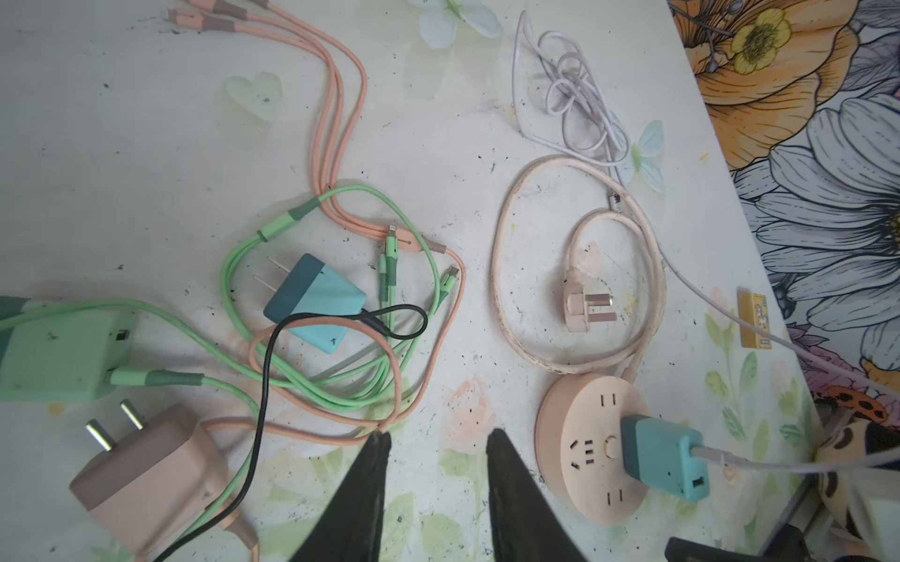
After a horizontal mirror of the image, is the teal charger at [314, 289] found to the right or left of the plug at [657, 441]?
Right.
If the camera were rotated 180 degrees about its viewing axis, would the plug appear to the right of the gripper?
No.
If the gripper and the teal charger were listed in the camera's left-to-right order, would the teal charger come last?
No.
A caption banner slides in from one edge of the photo. From which edge, bottom or top, must it come to cover the plug before the teal charger?
Bottom.
